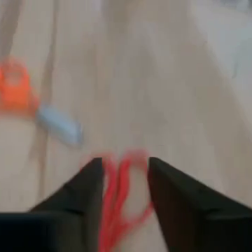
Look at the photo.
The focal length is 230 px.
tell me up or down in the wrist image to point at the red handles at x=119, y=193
down

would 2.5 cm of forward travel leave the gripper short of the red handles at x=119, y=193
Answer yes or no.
yes

